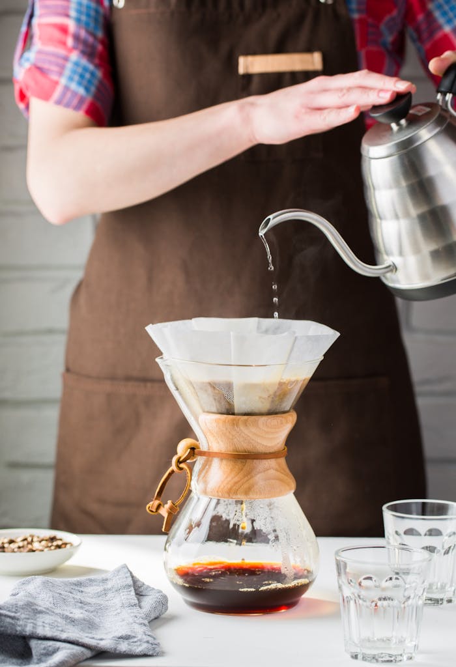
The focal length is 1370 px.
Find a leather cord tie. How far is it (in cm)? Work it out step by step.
Pixel: (182, 466)
Endpoints: (146, 507), (285, 447)
Size in the image = √((285 - 146)² + (507 - 447)²) = 151 px
True size ≈ 12.6 cm
Distance from the camera = focal length × true size / size in the image = 1370 × 12.6 / 151 = 114.3 cm
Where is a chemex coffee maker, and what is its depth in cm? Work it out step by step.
Pixel: (238, 462)
Endpoints: (236, 612), (238, 320)
Size in the image = √((238 - 236)² + (612 - 320)²) = 292 px
True size ≈ 23.8 cm
Distance from the camera = focal length × true size / size in the image = 1370 × 23.8 / 292 = 111.7 cm
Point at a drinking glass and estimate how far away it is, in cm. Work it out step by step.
Pixel: (382, 600)
Endpoints: (380, 662), (382, 546)
Size in the image = √((382 - 380)² + (662 - 546)²) = 116 px
True size ≈ 8.7 cm
Distance from the camera = focal length × true size / size in the image = 1370 × 8.7 / 116 = 102.7 cm
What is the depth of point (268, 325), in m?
1.243
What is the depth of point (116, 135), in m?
1.595
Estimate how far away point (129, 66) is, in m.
1.707
